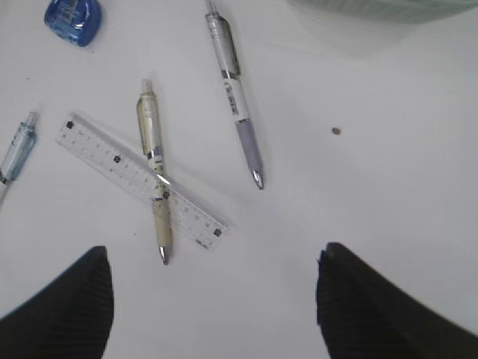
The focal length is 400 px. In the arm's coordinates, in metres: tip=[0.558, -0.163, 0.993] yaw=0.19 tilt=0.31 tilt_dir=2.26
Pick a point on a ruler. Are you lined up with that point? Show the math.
Ruler: pixel (126, 168)
Spot straight below the gripper: (245, 164)
Offset right in the picture ≈ -0.097 m
Offset up in the picture ≈ -0.005 m
Picture right, in the arm's axes = (cos(yaw), sin(yaw)) = (cos(0.19), sin(0.19)) = (0.982, 0.189)
Picture up, in the arm's axes = (-sin(yaw), cos(yaw)) = (-0.189, 0.982)
Move = offset right × picture right + offset up × picture up = -0.097 × (0.982, 0.189) + (-0.005) × (-0.189, 0.982) = (-0.094, -0.023) m
New position = tip + move = (0.558, -0.163) + (-0.094, -0.023) = (0.464, -0.186) m
Distance to move = √((-0.094)² + (-0.023)²) = 0.097 m
Lined up (within 0.02 m)? 0.097 ≥ 0.02, so no
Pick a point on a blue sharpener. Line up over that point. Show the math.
Blue sharpener: pixel (72, 14)
Spot straight below the gripper: (245, 164)
Offset right in the picture ≈ -0.134 m
Offset up in the picture ≈ 0.114 m
Picture right, in the arm's axes = (cos(yaw), sin(yaw)) = (cos(0.19), sin(0.19)) = (0.982, 0.189)
Picture up, in the arm's axes = (-sin(yaw), cos(yaw)) = (-0.189, 0.982)
Move = offset right × picture right + offset up × picture up = -0.134 × (0.982, 0.189) + 0.114 × (-0.189, 0.982) = (-0.153, 0.087) m
New position = tip + move = (0.558, -0.163) + (-0.153, 0.087) = (0.405, -0.076) m
Distance to move = √((-0.153)² + 0.087²) = 0.176 m
Already lined up (within 0.02 m)? 0.176 ≥ 0.02, so no
